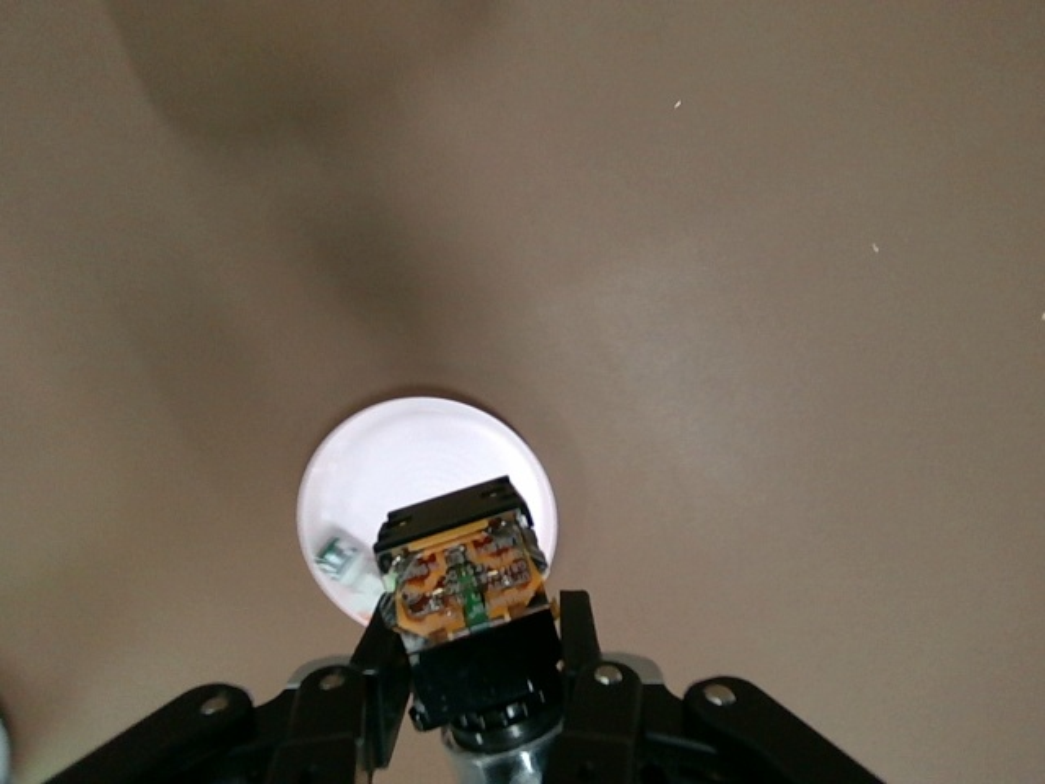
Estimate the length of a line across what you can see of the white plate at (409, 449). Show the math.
Physical size ≈ 18.1 cm
Edges: (299, 537), (536, 459)
Apparent size = √((536 - 299)² + (537 - 459)²) = 250 px
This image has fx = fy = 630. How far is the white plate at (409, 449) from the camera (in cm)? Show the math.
Distance = focal length · physical size / apparent size = 630 · 18.1 / 250 = 45.6 cm
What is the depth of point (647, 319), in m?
0.444
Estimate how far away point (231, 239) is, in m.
0.443
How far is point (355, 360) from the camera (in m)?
0.454
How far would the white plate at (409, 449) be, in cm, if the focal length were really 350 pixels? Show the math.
Distance = focal length · physical size / apparent size = 350 · 18.1 / 250 = 25.3 cm
